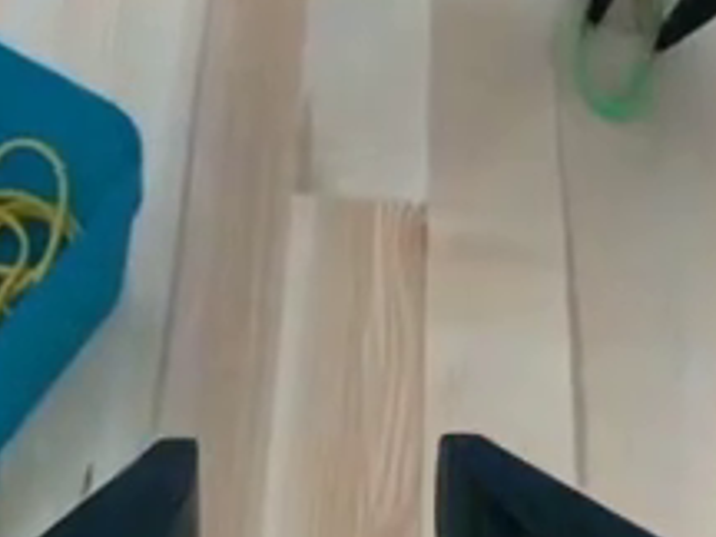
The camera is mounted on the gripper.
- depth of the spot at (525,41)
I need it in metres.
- 0.394 metres.
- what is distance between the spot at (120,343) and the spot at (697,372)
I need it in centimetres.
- 17.4 centimetres.
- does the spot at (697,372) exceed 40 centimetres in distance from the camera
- No.
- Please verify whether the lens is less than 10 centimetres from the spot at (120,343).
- No.
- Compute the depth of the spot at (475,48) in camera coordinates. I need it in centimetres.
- 39.0 centimetres.
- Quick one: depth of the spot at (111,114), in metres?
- 0.277 metres.
